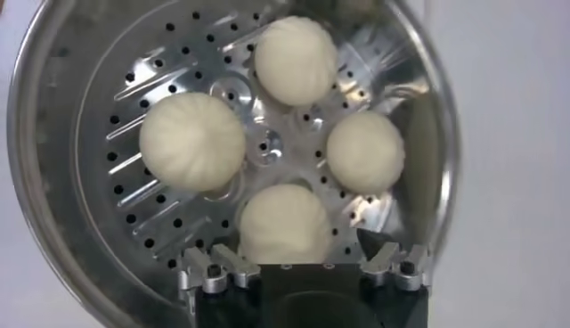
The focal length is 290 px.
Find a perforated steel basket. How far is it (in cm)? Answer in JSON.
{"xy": [116, 53], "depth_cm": 22.4}
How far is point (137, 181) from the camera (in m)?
0.221
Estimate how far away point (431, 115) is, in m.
0.255
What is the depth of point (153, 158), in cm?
19.3
